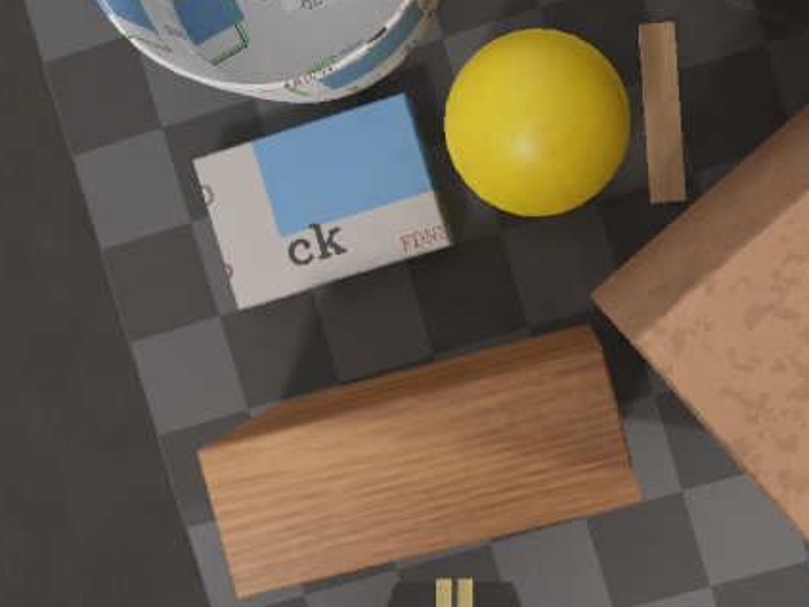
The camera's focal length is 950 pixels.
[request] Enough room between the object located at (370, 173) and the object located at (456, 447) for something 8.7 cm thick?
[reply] no
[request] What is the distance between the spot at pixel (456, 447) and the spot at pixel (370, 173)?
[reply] 12.1 cm
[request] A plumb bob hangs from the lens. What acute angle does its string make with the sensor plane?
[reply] 81°
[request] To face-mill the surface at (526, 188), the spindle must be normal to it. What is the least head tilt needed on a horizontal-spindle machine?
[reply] 41°
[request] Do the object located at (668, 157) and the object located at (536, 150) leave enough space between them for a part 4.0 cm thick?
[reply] no
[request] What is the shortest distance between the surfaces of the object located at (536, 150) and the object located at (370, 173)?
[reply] 1.3 cm
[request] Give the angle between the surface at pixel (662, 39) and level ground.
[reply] 0°
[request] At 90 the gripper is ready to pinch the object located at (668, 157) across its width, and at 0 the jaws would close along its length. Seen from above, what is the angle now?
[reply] 85°
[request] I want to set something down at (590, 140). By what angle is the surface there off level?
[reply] 38°
